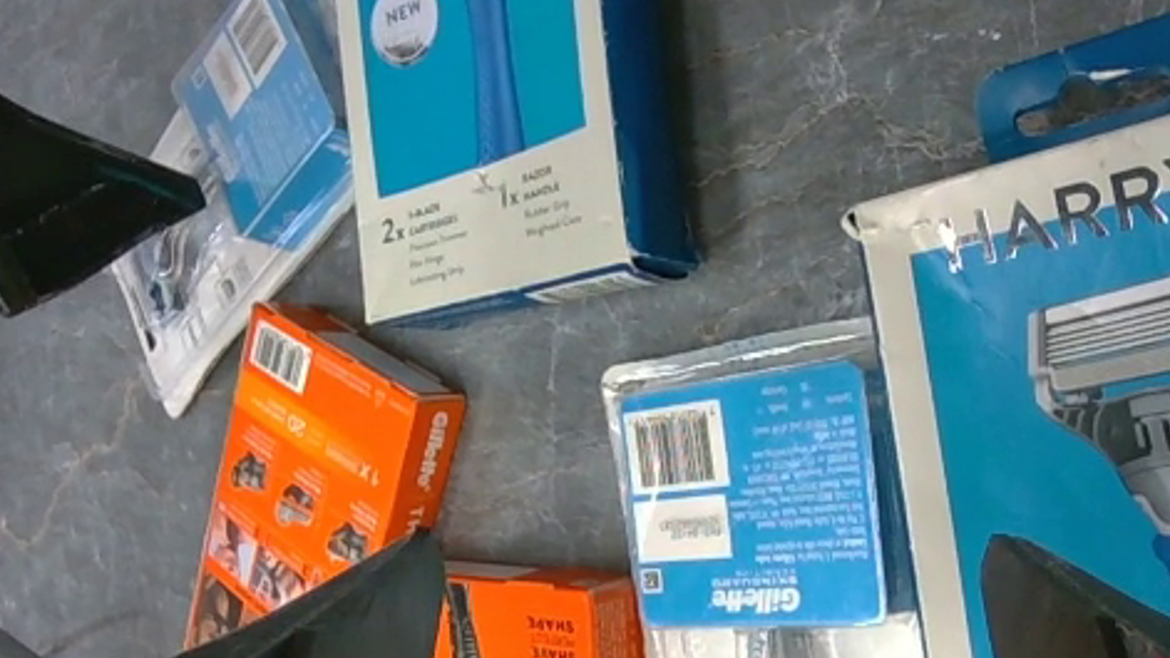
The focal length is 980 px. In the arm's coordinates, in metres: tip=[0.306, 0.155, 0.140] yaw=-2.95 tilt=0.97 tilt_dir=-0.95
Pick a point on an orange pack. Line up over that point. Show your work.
Orange pack: pixel (344, 433)
Spot straight below the gripper: (922, 504)
Offset right in the picture ≈ -0.219 m
Offset up in the picture ≈ 0.015 m
Picture right, in the arm's axes = (cos(yaw), sin(yaw)) = (cos(-2.95), sin(-2.95)) = (-0.982, -0.190)
Picture up, in the arm's axes = (-sin(yaw), cos(yaw)) = (0.190, -0.982)
Move = offset right × picture right + offset up × picture up = -0.219 × (-0.982, -0.190) + 0.015 × (0.190, -0.982) = (0.218, 0.027) m
New position = tip + move = (0.306, 0.155) + (0.218, 0.027) = (0.524, 0.182) m
Length of the move = √(0.218² + 0.027²) = 0.220 m
Already lined up (within 0.02 m)? 0.220 ≥ 0.02, so no
